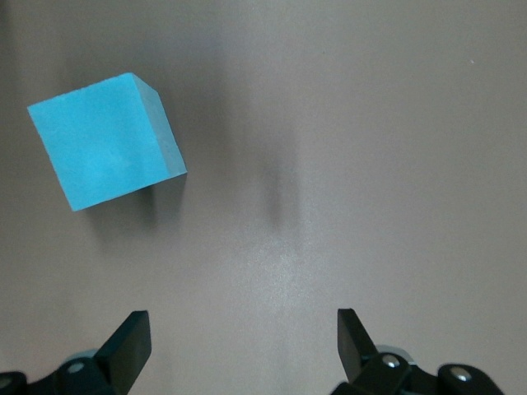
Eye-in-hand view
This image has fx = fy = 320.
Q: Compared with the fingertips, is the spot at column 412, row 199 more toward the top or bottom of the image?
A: top
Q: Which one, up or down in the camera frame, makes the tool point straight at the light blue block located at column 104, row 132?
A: up
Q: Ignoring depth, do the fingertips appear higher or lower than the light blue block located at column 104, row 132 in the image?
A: lower
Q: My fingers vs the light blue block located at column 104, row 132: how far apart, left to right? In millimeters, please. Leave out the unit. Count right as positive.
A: -77
